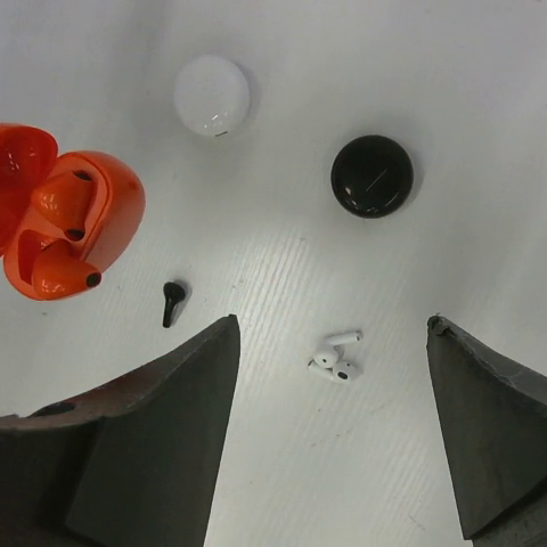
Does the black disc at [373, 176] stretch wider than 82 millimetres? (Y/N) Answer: N
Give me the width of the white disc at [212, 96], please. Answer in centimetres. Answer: 4.9
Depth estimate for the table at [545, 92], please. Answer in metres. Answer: 0.255
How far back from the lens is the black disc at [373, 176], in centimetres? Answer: 25.7
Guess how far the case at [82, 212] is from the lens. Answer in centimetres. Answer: 12.1
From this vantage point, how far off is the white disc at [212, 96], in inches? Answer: 10.8
